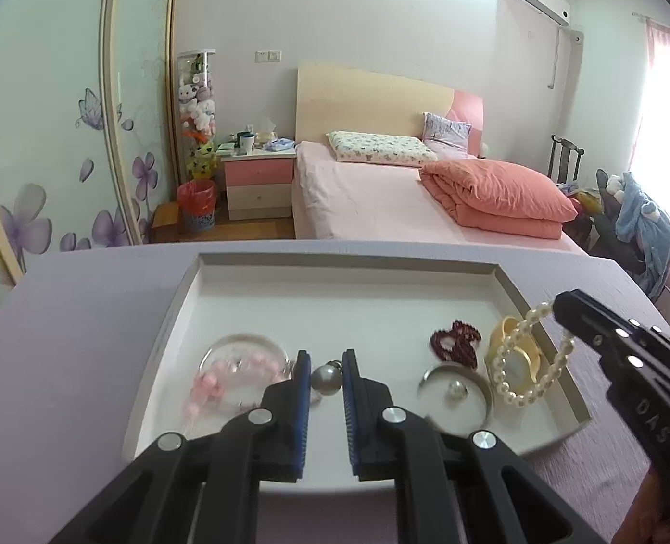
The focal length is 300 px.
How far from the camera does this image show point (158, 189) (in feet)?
5.163

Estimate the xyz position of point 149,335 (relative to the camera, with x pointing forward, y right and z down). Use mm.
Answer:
(223, -167, 55)

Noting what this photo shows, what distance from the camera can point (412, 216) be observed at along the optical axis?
1180 mm

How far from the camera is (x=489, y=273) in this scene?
308mm

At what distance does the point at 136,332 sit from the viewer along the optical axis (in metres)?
0.223

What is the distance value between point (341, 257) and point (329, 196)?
101.1 centimetres

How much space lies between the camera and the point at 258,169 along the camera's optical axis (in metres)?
1.724

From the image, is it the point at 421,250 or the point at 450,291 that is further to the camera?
the point at 421,250

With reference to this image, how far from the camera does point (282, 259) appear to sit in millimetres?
281

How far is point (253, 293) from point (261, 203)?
1700 millimetres

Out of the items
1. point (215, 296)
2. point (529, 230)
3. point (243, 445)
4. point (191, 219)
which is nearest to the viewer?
point (243, 445)

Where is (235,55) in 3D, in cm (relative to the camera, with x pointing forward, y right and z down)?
(151.5, -64.7, -147.4)

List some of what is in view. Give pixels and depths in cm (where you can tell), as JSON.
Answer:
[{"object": "bed", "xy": [375, 200], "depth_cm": 125.5}, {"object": "pearl", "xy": [457, 391], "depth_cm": 20.2}, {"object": "pink bead bracelet", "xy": [217, 382]}, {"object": "white tray", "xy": [212, 301], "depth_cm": 26.3}, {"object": "nightstand", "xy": [258, 180], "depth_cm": 176.9}, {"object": "yellow watch", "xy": [515, 353], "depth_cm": 19.0}]

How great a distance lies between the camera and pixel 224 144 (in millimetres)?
1738

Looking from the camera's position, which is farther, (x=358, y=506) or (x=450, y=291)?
(x=450, y=291)

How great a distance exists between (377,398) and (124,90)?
164.2cm

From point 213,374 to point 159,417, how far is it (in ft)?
0.173

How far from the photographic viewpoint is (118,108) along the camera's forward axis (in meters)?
0.939
